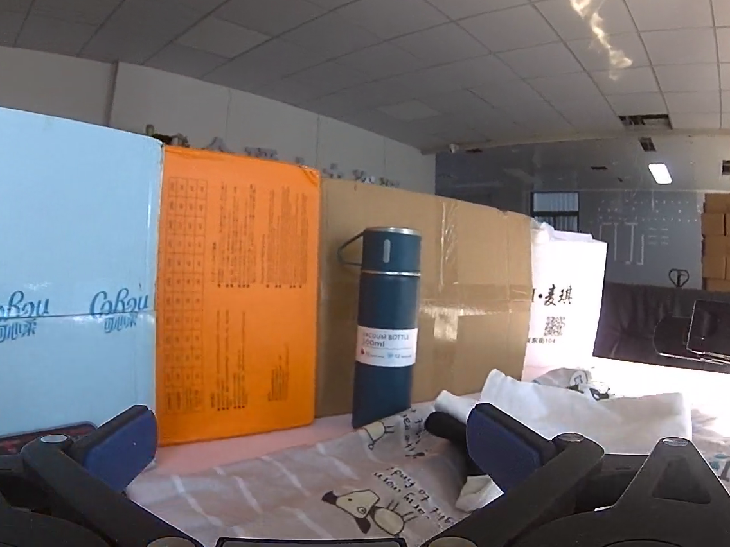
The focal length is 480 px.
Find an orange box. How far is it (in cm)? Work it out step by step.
Location: (238, 293)
Opposite edges: (233, 436), (240, 155)
Apparent span = sqrt((240 - 233)^2 + (436 - 155)^2) = 281 px
Real span: about 28.3 cm
Depth = focal length * real span / apparent span = 480 * 28.3 / 281 = 48.3 cm
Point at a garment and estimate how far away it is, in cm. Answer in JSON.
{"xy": [601, 409], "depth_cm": 41.9}
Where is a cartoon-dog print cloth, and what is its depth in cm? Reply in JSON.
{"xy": [374, 504], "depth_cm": 29.3}
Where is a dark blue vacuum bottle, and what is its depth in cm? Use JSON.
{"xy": [385, 326], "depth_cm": 49.3}
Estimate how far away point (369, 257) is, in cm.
49.4
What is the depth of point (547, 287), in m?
0.816
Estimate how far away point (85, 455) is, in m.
0.096
